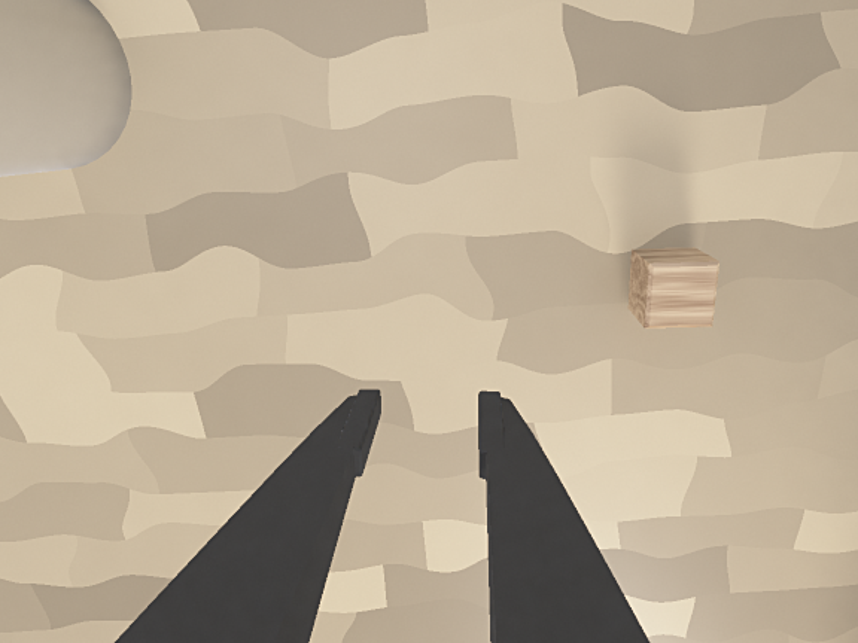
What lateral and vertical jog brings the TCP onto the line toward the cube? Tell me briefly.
About 8.1 cm to the right and 1.2 cm up.
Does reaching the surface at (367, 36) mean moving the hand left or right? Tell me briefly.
Easy: left.
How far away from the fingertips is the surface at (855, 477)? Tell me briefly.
21.4 cm from the fingertips.
